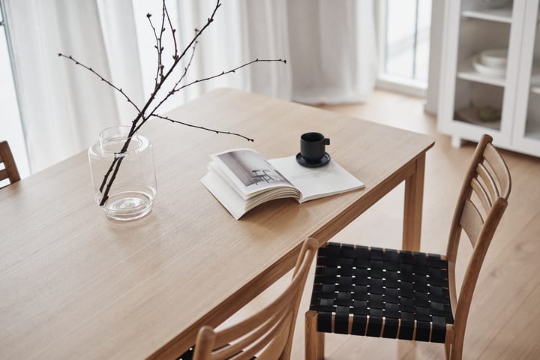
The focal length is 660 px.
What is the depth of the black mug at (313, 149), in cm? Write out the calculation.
Edge pixels: (315, 131), (315, 163)
True size ≈ 9.3 cm
Size in the image = 163 − 131 = 32 px
Depth = focal length × true size / size in the image = 660 × 9.3 / 32 = 191.8 cm
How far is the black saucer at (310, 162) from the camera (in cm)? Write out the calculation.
Edge pixels: (296, 160), (330, 160)
True size ≈ 10.3 cm
Size in the image = 330 − 296 = 34 px
Depth = focal length × true size / size in the image = 660 × 10.3 / 34 = 199.9 cm
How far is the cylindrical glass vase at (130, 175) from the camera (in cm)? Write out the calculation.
Edge pixels: (122, 125), (122, 221)
True size ≈ 25.7 cm
Size in the image = 221 − 125 = 96 px
Depth = focal length × true size / size in the image = 660 × 25.7 / 96 = 176.7 cm
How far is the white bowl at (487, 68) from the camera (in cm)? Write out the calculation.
Edge pixels: (472, 61), (504, 75)
True size ≈ 18.0 cm
Size in the image = √((504 − 472)² + (75 − 61)²) = 35 px
Depth = focal length × true size / size in the image = 660 × 18.0 / 35 = 339.4 cm
